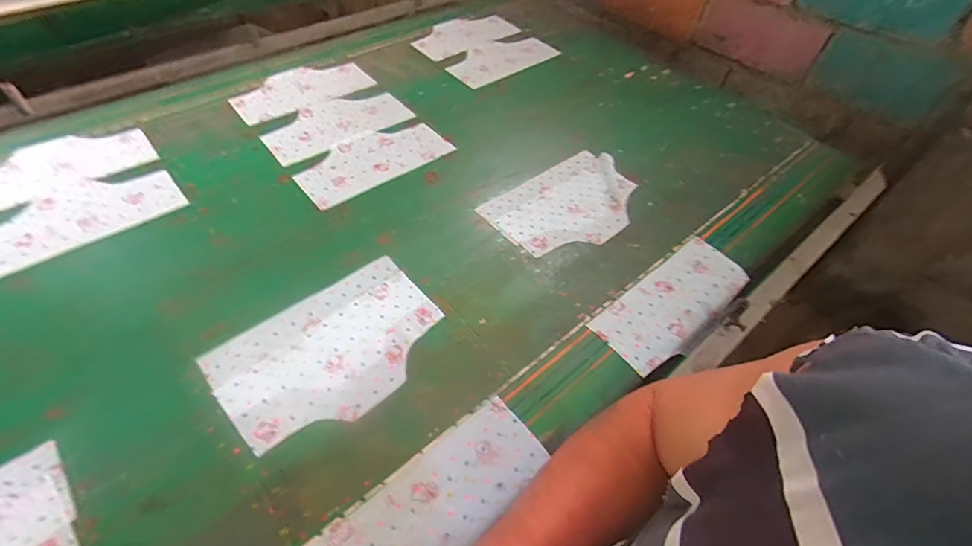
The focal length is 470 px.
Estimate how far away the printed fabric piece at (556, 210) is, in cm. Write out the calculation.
Edge pixels: (509, 242), (629, 179)
Real span ≈ 27.0 cm
Span in pixels = √((629 - 509)² + (242 - 179)²) = 136 px
Distance = focal length × real span / span in pixels = 470 × 27.0 / 136 = 93.3 cm
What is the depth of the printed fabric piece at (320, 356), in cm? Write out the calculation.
Edge pixels: (227, 417), (435, 304)
Real span ≈ 35.6 cm
Span in pixels = √((435 - 227)² + (417 - 304)²) = 237 px
Distance = focal length × real span / span in pixels = 470 × 35.6 / 237 = 70.6 cm
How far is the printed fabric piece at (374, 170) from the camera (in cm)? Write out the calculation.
Edge pixels: (303, 191), (435, 131)
Real span ≈ 30.7 cm
Span in pixels = √((435 - 303)² + (191 - 131)²) = 145 px
Distance = focal length × real span / span in pixels = 470 × 30.7 / 145 = 99.5 cm
